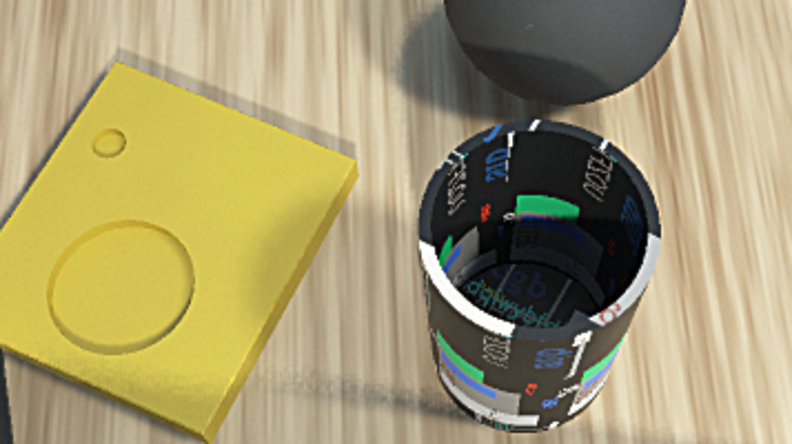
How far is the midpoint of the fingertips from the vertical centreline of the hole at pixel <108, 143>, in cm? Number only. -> 16.1
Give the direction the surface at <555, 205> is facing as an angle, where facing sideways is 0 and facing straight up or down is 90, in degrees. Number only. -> 1
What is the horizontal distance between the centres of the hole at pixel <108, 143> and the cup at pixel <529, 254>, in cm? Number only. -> 12.5
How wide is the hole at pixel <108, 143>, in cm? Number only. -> 0.9
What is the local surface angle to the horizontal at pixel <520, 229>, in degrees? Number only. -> 89
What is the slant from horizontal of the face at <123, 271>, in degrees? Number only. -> 0
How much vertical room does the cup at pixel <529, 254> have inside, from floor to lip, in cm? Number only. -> 7.0
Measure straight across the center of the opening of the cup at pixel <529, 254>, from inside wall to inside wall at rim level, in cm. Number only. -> 4.5
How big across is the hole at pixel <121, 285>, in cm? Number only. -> 3.8
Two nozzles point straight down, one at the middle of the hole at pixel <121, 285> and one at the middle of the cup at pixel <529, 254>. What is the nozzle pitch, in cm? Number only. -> 10.5
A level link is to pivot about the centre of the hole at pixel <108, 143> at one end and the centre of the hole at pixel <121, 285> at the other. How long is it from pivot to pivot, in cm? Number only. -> 4.3
